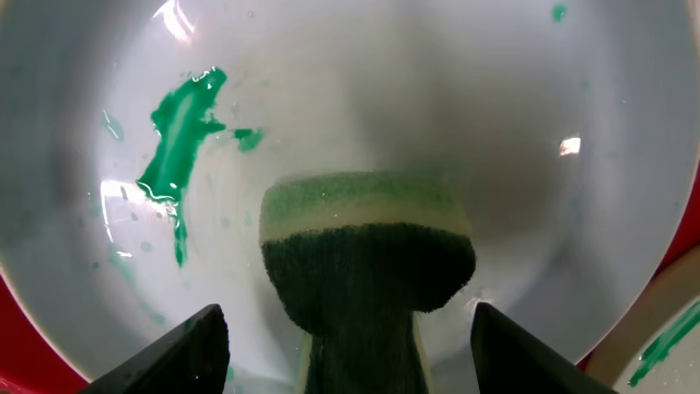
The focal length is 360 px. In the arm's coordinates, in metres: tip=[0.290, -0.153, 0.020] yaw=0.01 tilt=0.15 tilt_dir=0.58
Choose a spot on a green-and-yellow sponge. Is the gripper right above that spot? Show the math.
Green-and-yellow sponge: pixel (366, 252)
Going straight down, the gripper lands at: (347, 324)
Error right in the image ≈ 0.003 m
Error up in the image ≈ 0.027 m
Image right, in the arm's axes = (cos(yaw), sin(yaw)) = (cos(0.01), sin(0.01)) = (1.000, 0.010)
Image up, in the arm's axes = (-sin(yaw), cos(yaw)) = (-0.010, 1.000)
Move = error right × image right + error up × image up = 0.003 × (1.000, 0.010) + 0.027 × (-0.010, 1.000) = (0.003, 0.027) m
Target = tip + move = (0.290, -0.153) + (0.003, 0.027) = (0.293, -0.126) m
Distance to move = √(0.003² + 0.027²) = 0.027 m
Lined up (within 0.02 m)? 0.027 ≥ 0.02, so no
